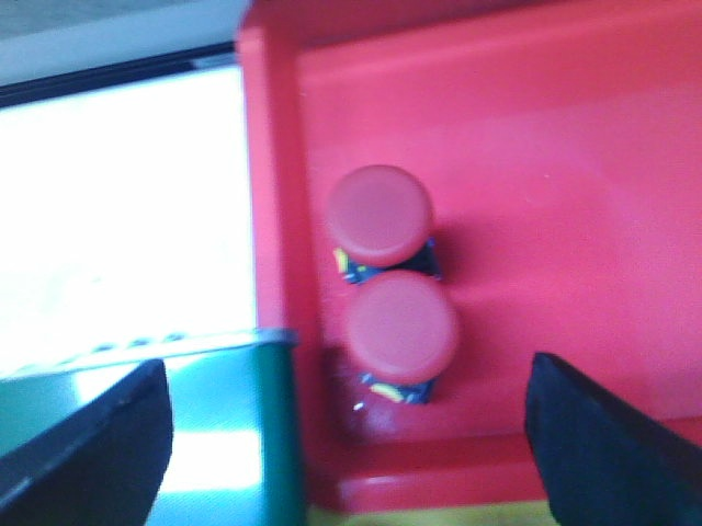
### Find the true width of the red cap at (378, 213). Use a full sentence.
The real-world width of the red cap at (378, 213) is close to 3.6cm.

